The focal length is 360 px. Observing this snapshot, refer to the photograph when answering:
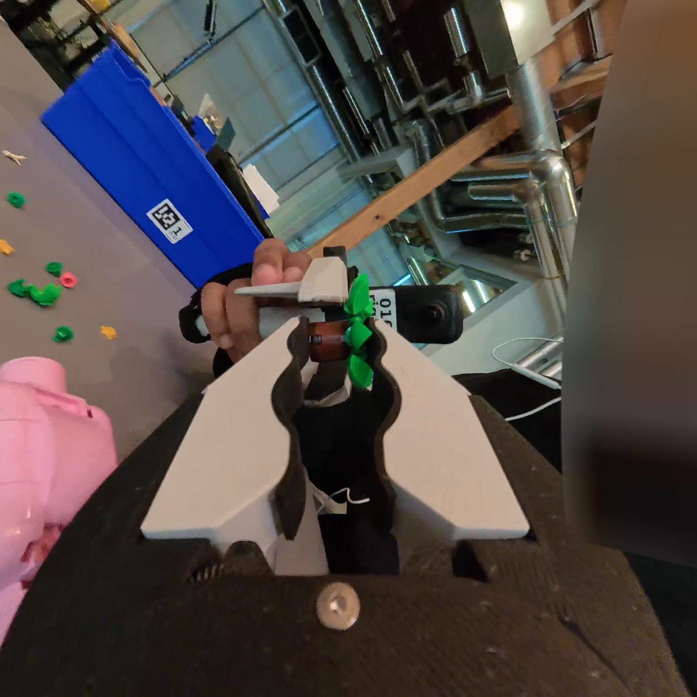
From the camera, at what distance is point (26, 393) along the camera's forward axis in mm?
88

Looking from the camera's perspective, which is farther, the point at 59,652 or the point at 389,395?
the point at 389,395

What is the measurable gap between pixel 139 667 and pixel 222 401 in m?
0.06

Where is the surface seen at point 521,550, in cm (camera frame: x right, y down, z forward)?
(2.9, 3.4, 6.1)

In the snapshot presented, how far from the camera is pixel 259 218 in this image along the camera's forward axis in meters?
1.62

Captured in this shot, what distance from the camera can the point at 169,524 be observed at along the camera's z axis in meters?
0.06

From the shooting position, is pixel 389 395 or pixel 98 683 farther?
pixel 389 395

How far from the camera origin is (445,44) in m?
3.43

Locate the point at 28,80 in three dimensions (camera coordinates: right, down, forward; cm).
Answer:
(-34.3, -28.6, 39.2)

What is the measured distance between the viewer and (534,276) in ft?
10.97

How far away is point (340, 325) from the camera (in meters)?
0.14

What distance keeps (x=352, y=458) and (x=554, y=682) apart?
14.42 inches

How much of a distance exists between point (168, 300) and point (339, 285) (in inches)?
10.15

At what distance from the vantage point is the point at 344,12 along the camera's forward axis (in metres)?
4.02

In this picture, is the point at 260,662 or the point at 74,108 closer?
the point at 260,662

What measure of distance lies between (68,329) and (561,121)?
3.64m

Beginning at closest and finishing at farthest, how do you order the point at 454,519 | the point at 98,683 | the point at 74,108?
1. the point at 98,683
2. the point at 454,519
3. the point at 74,108

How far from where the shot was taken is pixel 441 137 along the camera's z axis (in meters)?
3.89

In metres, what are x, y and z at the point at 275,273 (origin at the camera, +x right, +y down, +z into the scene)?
(-0.045, -0.045, 0.224)

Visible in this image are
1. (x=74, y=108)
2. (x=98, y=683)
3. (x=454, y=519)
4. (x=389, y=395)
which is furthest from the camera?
(x=74, y=108)

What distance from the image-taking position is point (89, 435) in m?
0.09

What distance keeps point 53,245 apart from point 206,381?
141 millimetres

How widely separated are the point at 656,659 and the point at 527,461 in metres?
0.03
